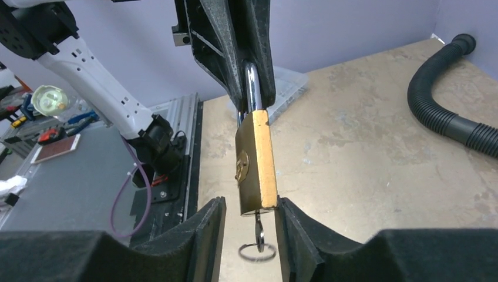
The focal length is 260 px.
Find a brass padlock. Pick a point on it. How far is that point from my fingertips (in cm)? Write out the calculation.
Where the fingertips would meet: pixel (249, 207), depth ≈ 14.6 cm
Brass padlock: pixel (255, 176), depth ≈ 13.1 cm
Ahead = object depth - fingertip depth = 13.1 - 14.6 = -1.5 cm
Right of the fingertips ≈ 0.3 cm
Down from the fingertips ≈ -1.9 cm
Distance = sqrt(ahead^2 + right^2 + down^2) = sqrt((-1.5)^2 + 0.3^2 + (-1.9)^2) = 2.4 cm
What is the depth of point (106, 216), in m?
0.583
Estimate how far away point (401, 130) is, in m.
0.542
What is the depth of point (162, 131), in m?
0.547
